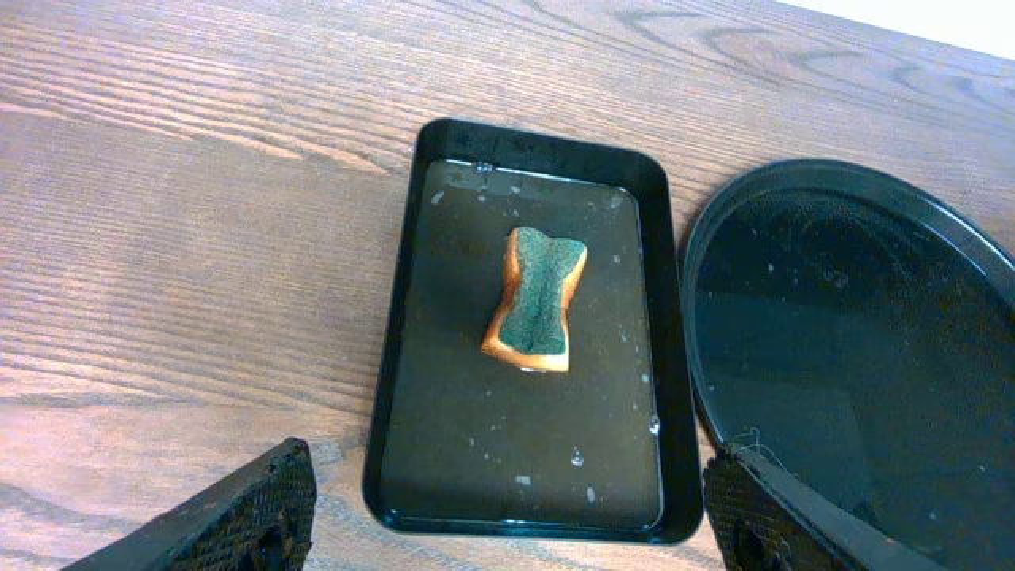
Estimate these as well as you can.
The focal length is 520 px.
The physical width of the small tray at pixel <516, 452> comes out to 0.193 metres.
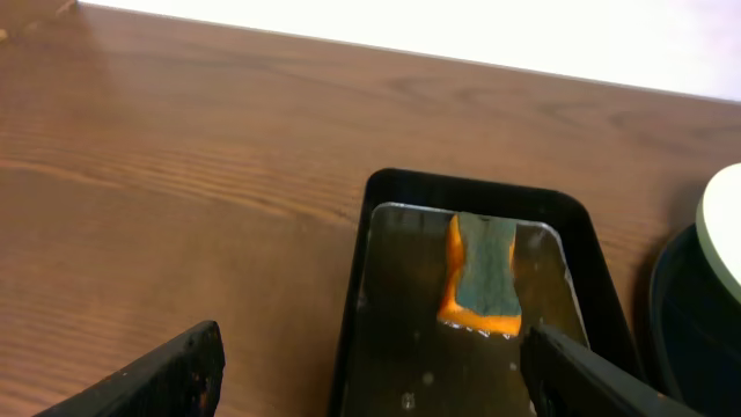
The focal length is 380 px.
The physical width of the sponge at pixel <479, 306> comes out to 0.048 metres.
